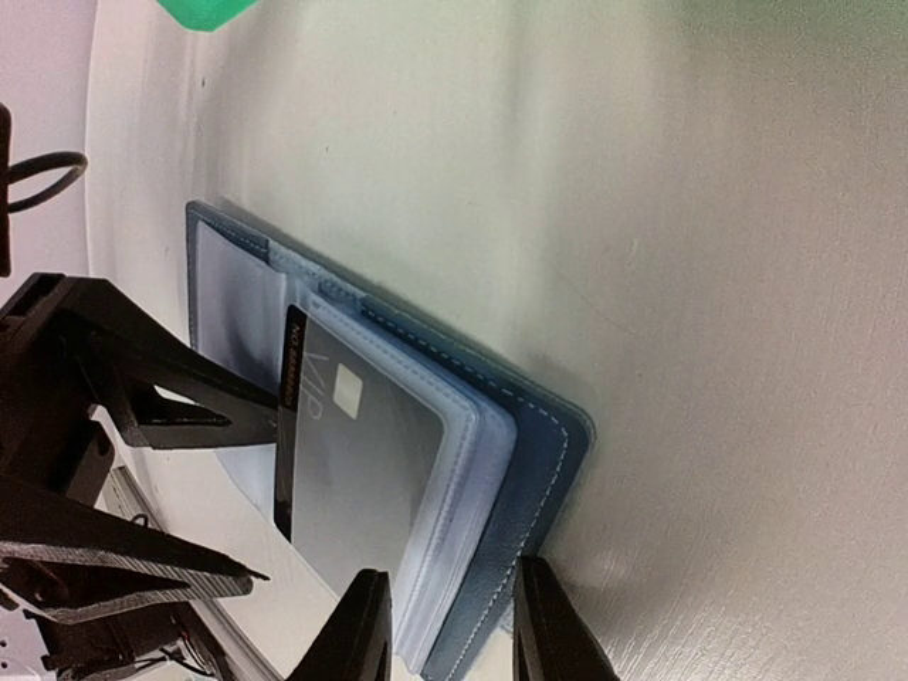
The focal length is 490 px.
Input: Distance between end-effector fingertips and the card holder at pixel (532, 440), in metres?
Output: 0.039 metres
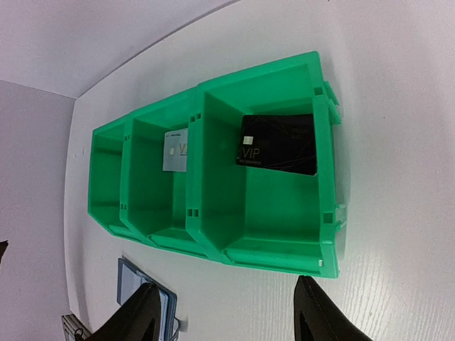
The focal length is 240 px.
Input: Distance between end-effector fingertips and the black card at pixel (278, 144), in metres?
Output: 0.166 metres
